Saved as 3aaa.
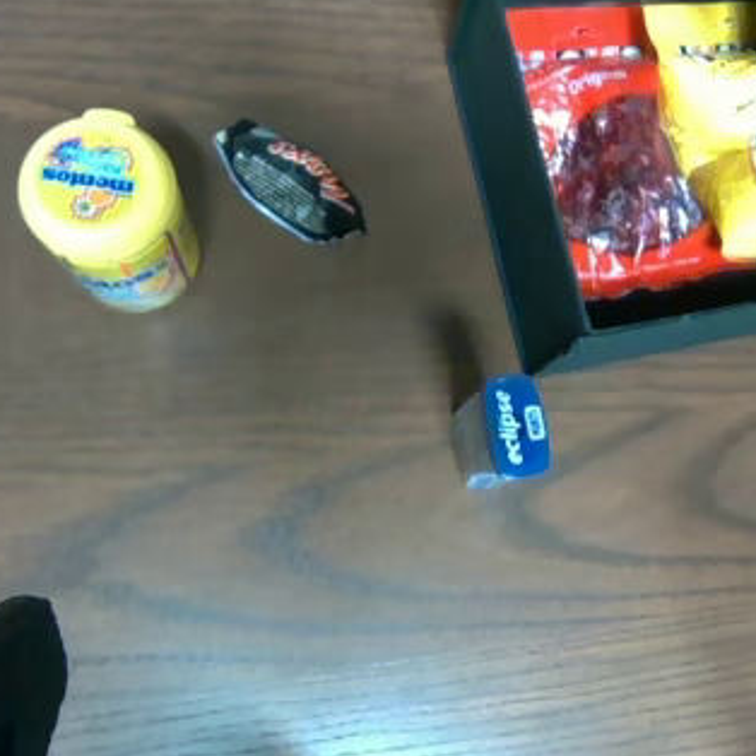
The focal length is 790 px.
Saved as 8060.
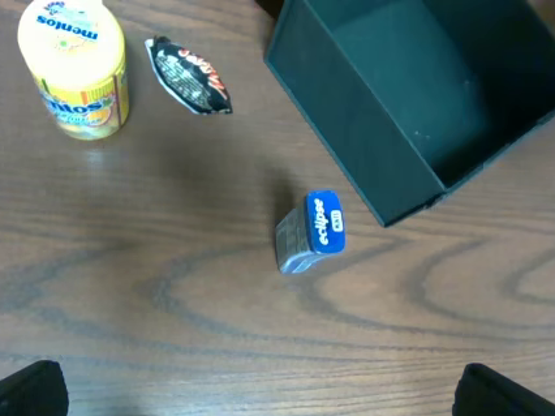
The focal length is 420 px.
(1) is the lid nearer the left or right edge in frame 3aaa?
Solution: left
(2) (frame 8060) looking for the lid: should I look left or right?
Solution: left
